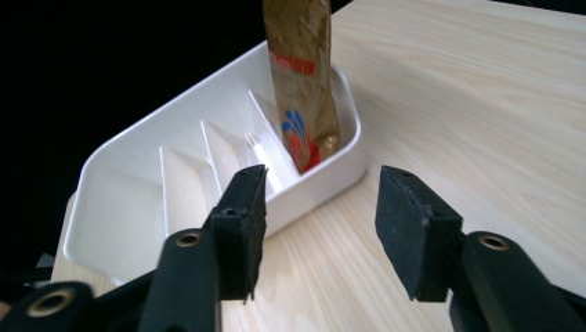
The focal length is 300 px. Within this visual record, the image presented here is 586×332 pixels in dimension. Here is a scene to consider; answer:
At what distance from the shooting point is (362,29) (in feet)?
1.362

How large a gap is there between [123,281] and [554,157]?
0.325 m

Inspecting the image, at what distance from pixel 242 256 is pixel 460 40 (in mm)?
350

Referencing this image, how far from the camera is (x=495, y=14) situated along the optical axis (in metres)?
0.323

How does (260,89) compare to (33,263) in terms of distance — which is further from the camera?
(33,263)

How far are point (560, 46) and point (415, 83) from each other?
0.120 meters

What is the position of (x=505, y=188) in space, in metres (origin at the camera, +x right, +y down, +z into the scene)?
(0.146, 0.016, 0.205)

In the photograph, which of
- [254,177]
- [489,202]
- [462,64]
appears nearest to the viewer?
[254,177]

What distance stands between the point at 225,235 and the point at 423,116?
25.2 centimetres

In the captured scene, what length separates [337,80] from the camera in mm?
232

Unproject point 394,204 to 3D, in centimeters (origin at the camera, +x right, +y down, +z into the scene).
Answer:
(3.0, 1.1, 8.9)

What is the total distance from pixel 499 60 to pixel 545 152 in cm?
11.6

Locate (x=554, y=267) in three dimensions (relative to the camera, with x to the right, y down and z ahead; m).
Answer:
(0.147, 0.057, 0.167)

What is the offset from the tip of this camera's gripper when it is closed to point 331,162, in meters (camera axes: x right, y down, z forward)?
(0.019, -0.009, 0.104)

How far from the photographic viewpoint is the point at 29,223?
1.103 meters

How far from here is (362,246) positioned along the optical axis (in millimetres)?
221

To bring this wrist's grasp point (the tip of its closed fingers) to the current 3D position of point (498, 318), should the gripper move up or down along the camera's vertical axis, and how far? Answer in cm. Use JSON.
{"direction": "down", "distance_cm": 1.9}

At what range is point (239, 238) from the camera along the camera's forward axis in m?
0.071

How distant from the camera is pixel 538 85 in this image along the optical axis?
246mm

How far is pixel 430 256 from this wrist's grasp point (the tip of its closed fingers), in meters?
0.049

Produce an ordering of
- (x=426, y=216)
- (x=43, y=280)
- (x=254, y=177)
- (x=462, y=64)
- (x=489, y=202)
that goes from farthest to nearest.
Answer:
(x=43, y=280)
(x=462, y=64)
(x=489, y=202)
(x=254, y=177)
(x=426, y=216)

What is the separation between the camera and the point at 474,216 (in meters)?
0.202

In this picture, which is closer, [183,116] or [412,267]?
[412,267]

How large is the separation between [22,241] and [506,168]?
1543 mm

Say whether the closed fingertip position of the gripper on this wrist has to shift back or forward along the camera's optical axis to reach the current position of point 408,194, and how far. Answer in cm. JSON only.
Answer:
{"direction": "back", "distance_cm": 3.0}

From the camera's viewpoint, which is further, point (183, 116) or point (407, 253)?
point (183, 116)

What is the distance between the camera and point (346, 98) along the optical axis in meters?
0.230
